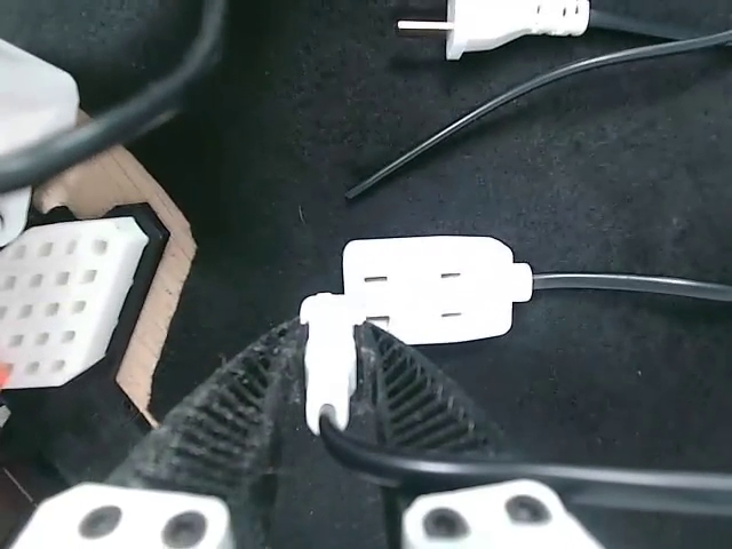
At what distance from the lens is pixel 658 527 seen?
180mm

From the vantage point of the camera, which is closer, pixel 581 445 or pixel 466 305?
pixel 466 305

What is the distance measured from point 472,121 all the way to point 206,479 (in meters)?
0.12

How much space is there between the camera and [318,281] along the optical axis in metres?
0.17

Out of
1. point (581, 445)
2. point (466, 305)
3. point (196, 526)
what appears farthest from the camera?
point (581, 445)

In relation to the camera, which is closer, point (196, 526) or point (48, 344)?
point (196, 526)

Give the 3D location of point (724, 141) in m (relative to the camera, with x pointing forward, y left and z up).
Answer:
(0.153, -0.108, 0.037)

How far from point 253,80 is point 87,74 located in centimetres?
5.3

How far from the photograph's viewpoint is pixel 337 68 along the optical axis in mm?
157

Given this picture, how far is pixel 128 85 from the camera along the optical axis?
0.533 ft

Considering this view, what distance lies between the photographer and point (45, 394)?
7.27 inches

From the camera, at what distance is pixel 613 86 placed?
0.15m

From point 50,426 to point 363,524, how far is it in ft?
0.39

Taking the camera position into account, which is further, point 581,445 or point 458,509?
point 581,445

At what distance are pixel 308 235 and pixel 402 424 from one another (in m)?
0.08

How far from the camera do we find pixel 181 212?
0.17 metres

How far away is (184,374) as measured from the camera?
0.594 ft

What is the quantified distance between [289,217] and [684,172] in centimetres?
12.1

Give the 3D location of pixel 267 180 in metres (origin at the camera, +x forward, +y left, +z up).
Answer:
(0.165, 0.029, 0.028)

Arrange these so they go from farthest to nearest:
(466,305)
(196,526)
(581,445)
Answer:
(581,445) → (466,305) → (196,526)

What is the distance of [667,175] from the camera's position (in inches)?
6.16

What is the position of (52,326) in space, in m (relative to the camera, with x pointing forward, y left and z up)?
(0.162, 0.095, -0.019)

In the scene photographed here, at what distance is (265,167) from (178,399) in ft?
0.29
